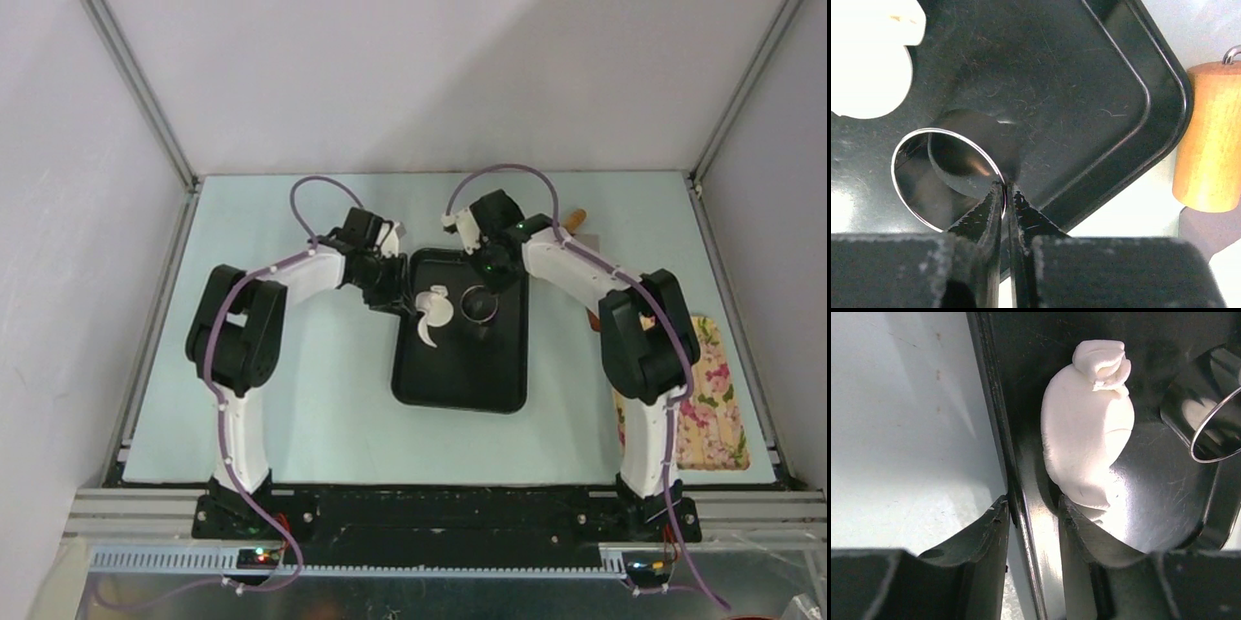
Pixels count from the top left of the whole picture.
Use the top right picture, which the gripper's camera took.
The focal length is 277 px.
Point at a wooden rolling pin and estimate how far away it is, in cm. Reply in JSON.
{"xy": [1222, 131], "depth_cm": 16.2}
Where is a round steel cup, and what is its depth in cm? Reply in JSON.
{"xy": [946, 176], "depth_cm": 18.3}
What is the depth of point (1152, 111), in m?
0.19
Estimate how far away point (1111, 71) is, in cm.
17.8
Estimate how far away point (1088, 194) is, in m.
0.21
